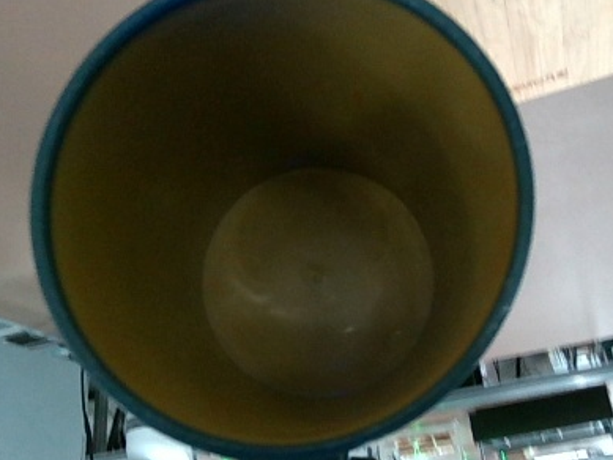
**Could you estimate how much farther point <601, 104> is from the camera than point <416, 196>?**
483 millimetres

**Point <448, 79> vs point <133, 426>, which is nearer the lens?**
point <448, 79>

**Along the viewing direction, how far away is point <544, 244>?**
951 millimetres

**What's the range from the camera to point <325, 448>?**
91 millimetres

**How far back from the lens is point <175, 207>?**
152 millimetres

